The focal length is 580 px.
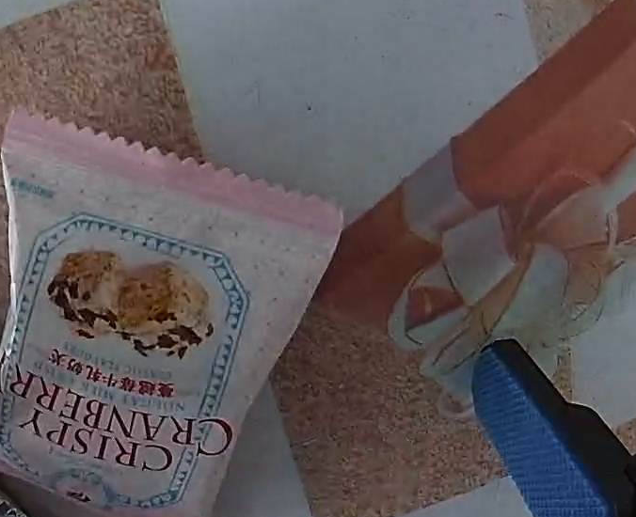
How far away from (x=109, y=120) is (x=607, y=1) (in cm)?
10.7

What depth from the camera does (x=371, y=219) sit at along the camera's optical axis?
0.369 feet

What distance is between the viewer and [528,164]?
11.3 cm

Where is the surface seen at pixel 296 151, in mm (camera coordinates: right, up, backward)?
(-4, 20, -107)

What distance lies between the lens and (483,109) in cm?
10.9

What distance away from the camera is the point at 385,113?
0.350 feet

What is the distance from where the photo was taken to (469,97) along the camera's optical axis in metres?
0.108

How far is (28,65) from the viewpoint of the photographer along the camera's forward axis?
0.312ft

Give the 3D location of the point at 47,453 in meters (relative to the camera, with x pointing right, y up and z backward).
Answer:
(-0.050, -0.040, -0.099)

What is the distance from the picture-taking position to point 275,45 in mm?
100

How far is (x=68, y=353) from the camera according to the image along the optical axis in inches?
3.69

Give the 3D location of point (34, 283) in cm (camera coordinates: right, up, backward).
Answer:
(-4.7, -0.5, -8.9)

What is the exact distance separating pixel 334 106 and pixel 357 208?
0.78 inches

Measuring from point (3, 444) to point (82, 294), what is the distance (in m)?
0.039

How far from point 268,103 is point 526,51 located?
0.054 metres

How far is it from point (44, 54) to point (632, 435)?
176 mm

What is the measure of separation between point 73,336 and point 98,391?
0.011m

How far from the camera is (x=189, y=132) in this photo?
0.103m
